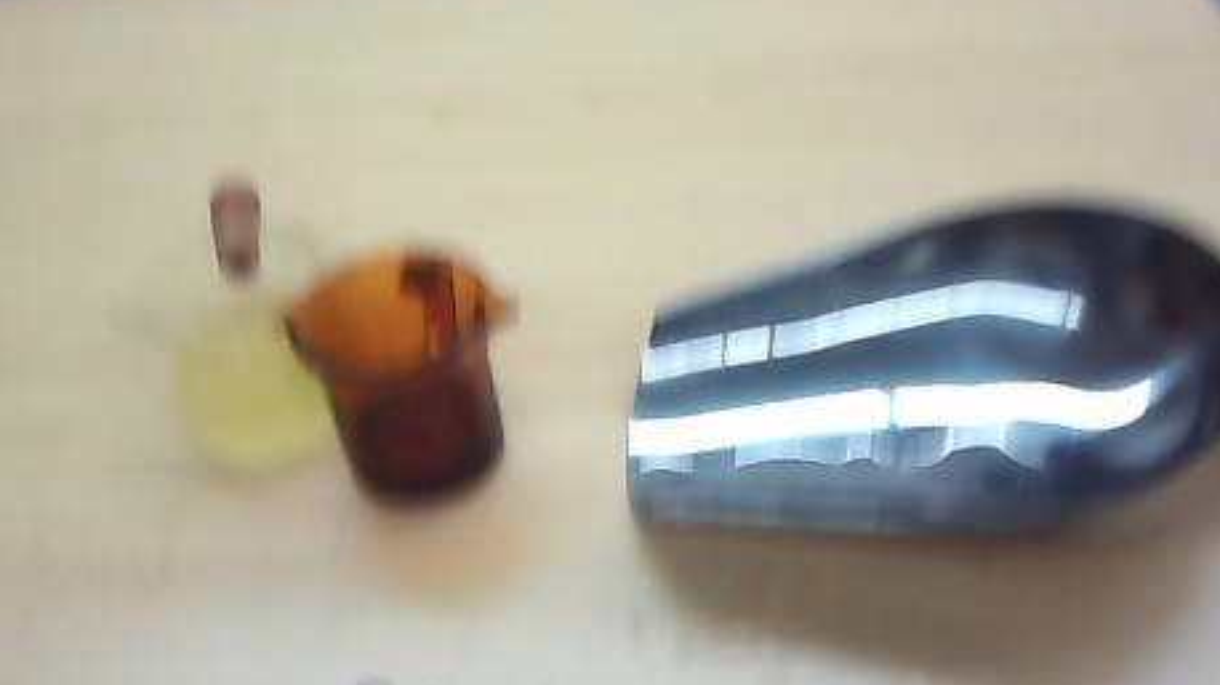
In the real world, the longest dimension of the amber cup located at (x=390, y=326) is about 7.4 cm.
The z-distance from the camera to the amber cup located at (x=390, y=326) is 36.0 cm.
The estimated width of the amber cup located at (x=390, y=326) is 5.0 cm.
